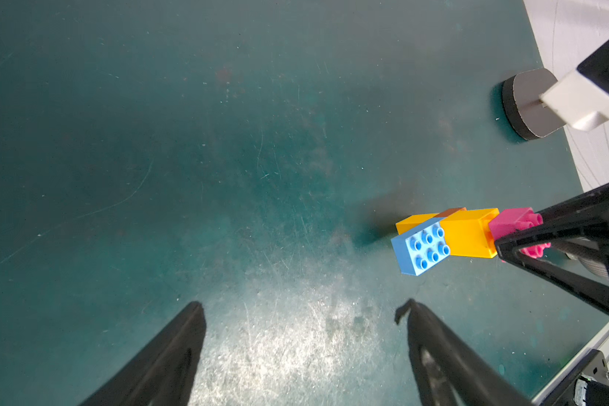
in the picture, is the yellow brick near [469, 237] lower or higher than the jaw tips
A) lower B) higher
B)
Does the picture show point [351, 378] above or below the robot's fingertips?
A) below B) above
A)
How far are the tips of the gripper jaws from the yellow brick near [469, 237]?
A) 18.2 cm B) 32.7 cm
A)
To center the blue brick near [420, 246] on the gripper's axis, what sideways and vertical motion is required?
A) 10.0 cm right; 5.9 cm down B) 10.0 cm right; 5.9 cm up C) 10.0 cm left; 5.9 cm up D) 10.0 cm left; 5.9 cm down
A)
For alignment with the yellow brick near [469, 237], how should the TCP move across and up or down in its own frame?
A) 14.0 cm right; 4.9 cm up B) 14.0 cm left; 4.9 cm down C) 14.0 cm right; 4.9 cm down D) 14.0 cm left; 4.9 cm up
C)
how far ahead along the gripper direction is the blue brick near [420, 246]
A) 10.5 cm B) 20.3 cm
A)
